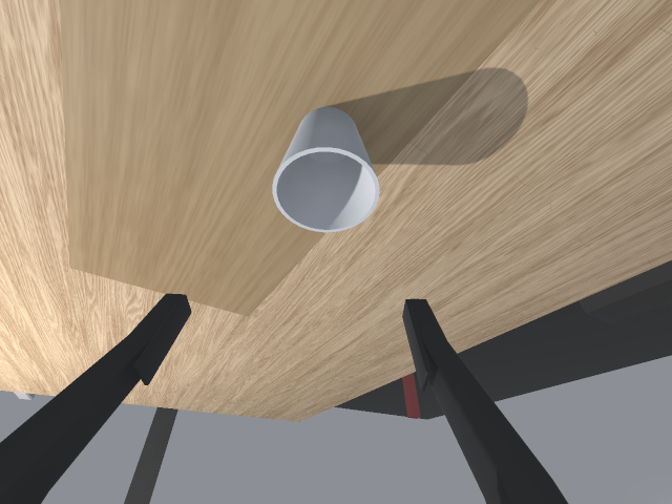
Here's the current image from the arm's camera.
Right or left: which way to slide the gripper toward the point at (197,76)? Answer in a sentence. Relative to the gripper, the point at (197,76) is on the left.
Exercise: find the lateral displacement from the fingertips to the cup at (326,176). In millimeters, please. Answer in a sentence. With respect to the gripper tips, the lateral displacement of the cup at (326,176) is 5 millimetres right.
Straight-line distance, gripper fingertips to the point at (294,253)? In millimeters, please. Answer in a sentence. From the end effector fingertips to the point at (294,253) it is 271 millimetres.
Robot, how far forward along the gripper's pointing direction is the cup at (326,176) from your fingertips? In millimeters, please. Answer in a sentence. Moving straight along its axis, the tool tip reaches the level of the cup at (326,176) after 175 millimetres.
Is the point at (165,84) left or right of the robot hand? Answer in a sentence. For alignment with the point at (165,84), the direction of travel is left.
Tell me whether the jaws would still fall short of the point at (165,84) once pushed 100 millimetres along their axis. yes
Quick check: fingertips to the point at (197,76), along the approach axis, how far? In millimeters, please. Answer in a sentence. Moving straight along its axis, the tool tip reaches the level of the point at (197,76) after 171 millimetres.
